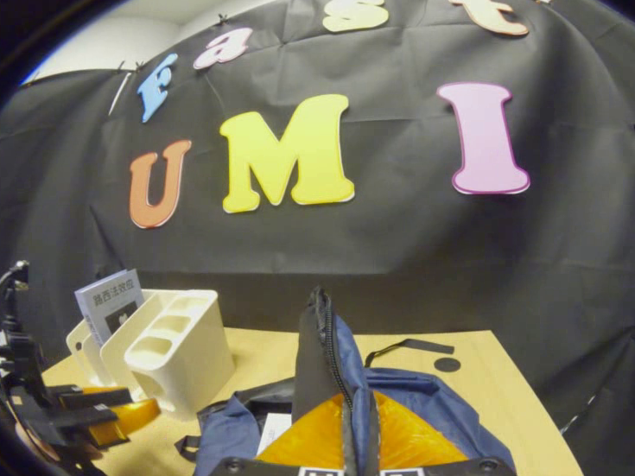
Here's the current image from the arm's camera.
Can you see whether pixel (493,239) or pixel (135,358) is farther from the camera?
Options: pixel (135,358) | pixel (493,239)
pixel (493,239)
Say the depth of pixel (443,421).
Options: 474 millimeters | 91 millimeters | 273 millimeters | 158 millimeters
273 millimeters
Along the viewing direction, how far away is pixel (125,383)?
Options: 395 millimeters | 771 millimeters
395 millimeters
